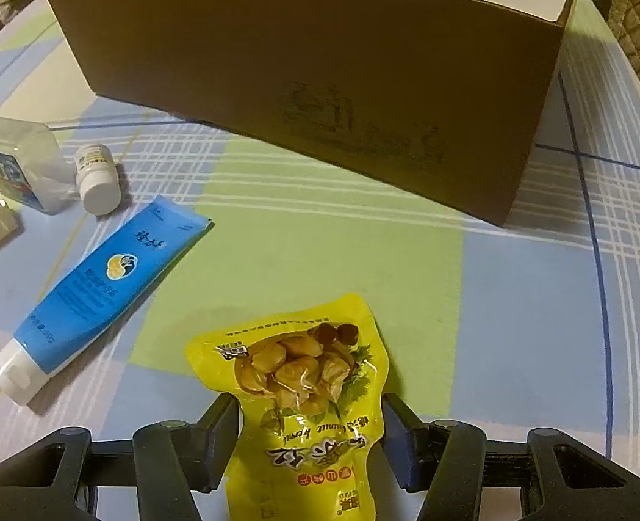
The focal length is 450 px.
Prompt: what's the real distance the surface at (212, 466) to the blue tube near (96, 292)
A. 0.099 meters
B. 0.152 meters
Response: B

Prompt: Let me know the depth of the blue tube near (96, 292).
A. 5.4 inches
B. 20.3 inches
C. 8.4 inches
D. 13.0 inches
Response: C

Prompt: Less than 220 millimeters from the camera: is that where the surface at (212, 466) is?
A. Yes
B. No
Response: A

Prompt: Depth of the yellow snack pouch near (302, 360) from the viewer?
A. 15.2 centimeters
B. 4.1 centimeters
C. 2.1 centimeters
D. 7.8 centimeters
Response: A

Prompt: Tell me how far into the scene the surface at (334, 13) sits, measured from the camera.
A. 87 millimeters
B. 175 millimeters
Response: B

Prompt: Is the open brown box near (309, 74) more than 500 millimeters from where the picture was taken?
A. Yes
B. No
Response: B

